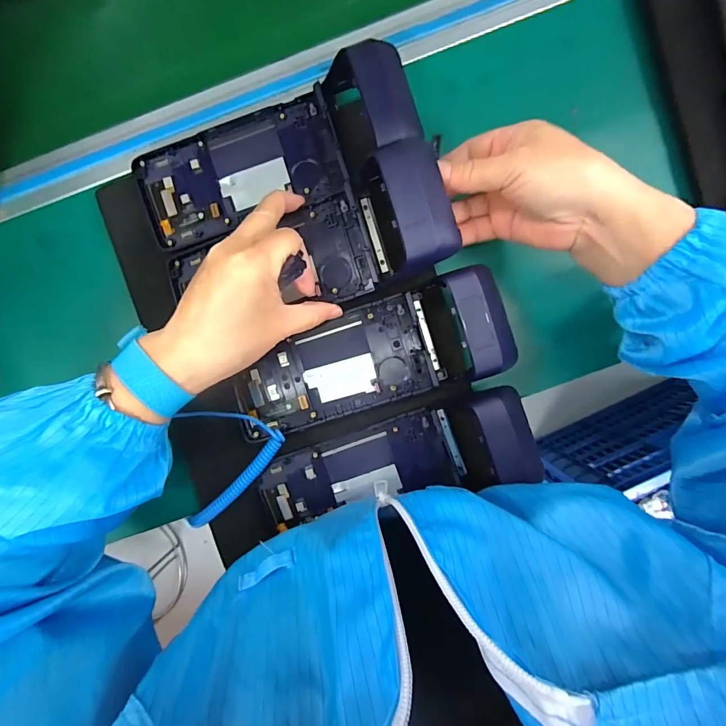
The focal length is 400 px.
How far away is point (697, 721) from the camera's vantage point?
139mm

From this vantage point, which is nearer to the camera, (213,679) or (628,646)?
(628,646)

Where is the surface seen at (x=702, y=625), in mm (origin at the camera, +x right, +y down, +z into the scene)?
(141, 109, 164)

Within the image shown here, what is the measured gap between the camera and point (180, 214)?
0.325 metres

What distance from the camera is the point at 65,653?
0.199 m

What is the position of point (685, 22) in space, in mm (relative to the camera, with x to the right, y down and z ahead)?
(247, -261, 304)

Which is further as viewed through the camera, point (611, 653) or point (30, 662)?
point (30, 662)

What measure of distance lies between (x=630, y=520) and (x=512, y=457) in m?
0.086

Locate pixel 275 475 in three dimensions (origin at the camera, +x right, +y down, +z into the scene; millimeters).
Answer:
(-73, 94, 330)

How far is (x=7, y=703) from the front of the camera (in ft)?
0.578

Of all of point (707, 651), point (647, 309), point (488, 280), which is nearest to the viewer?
point (707, 651)

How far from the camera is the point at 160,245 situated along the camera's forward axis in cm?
32.4

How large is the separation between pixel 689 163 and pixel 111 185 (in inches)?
18.73

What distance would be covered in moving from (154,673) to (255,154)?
34.5 cm

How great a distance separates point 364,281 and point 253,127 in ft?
0.524

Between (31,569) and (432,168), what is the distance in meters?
0.332

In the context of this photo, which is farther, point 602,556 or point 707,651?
point 602,556

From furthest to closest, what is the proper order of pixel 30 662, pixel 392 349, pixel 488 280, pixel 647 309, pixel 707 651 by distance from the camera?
1. pixel 392 349
2. pixel 488 280
3. pixel 647 309
4. pixel 30 662
5. pixel 707 651

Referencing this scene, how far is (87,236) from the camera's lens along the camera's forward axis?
0.363 m

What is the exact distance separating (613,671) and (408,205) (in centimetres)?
25.1

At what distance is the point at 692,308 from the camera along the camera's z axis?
22.2cm

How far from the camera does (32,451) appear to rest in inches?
8.04

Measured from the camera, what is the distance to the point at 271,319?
0.845 feet
